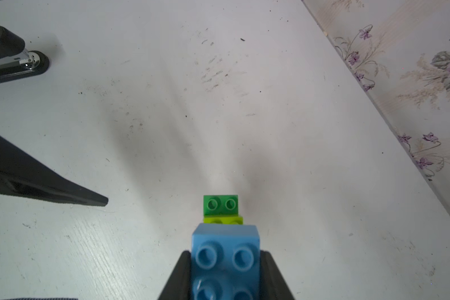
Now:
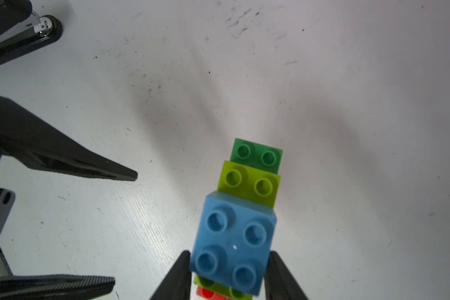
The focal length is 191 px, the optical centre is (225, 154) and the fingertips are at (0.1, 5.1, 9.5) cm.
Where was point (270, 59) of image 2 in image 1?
[236, 110]
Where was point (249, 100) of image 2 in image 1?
[218, 140]
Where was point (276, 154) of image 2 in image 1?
[235, 199]
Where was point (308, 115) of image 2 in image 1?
[264, 156]
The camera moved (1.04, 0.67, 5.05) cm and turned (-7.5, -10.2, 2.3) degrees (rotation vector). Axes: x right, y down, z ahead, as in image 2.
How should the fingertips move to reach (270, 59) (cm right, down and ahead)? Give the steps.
Same point in image 1: (236, 110)
Lens distortion: small, but non-square pixels can throw off triangulation
Depth by eye ≈ 26.5 cm
Right of the camera ≈ 6.2 cm
Down from the camera ≈ -12.2 cm
Offset = (right, down, depth) − fingertips = (6.2, -12.2, 26.5) − (0.1, 5.1, 9.5) = (6.1, -17.3, 17.0) cm
Is that point where the fingertips would close? no
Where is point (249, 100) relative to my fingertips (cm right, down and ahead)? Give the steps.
Same point in image 1: (218, 140)
Lens distortion: small, but non-square pixels can throw off triangulation
Depth by eye ≈ 26.3 cm
Right of the camera ≈ 3.2 cm
Down from the camera ≈ -6.9 cm
Offset = (right, down, depth) − fingertips = (3.2, -6.9, 26.3) − (0.1, 5.1, 9.5) = (3.1, -12.0, 16.8) cm
Is that point where the fingertips would close? no
